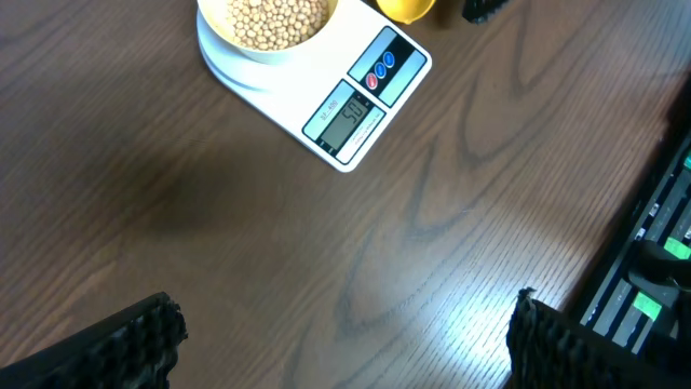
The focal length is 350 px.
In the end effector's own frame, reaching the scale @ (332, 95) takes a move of 1.7cm left, 0.9cm up and 27.9cm forward.
